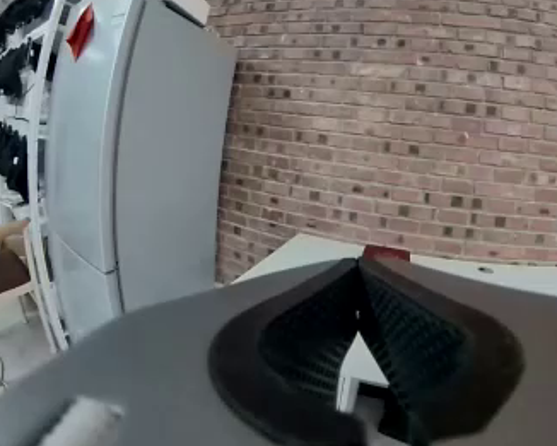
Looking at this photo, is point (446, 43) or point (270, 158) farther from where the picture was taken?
point (270, 158)

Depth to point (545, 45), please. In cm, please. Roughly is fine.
roughly 47 cm

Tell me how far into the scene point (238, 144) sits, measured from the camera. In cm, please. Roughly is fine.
roughly 119 cm

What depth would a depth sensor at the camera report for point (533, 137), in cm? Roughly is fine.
roughly 61 cm

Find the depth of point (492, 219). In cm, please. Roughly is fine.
roughly 77 cm

